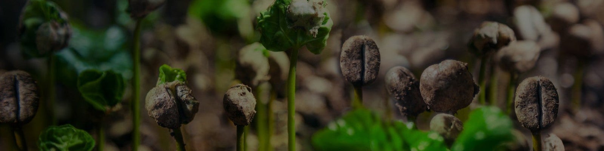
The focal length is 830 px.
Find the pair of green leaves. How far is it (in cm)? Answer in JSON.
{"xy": [101, 88], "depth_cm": 19.4}
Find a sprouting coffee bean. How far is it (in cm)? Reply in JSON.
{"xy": [447, 86], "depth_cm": 16.1}
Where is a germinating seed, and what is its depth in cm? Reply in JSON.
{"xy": [536, 103], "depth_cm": 16.3}
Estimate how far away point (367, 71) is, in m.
0.17
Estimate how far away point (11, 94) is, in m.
0.18
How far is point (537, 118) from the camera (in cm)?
16.4
